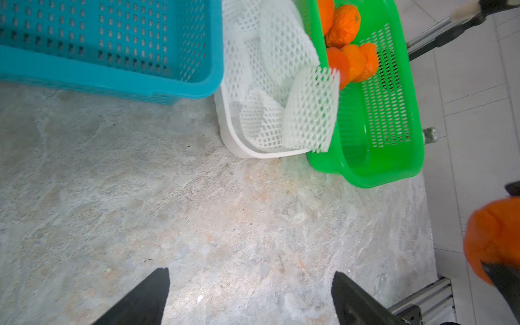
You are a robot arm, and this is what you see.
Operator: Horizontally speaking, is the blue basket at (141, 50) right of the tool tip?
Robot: no
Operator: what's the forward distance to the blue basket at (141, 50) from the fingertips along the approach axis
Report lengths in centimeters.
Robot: 21.7 cm
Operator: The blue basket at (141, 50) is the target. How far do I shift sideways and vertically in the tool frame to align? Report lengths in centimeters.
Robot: left 14.5 cm, up 11.3 cm
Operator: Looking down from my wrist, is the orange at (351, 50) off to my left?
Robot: no
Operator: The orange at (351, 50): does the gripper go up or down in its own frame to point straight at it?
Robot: up
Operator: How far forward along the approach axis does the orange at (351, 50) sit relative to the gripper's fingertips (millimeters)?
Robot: 353 mm
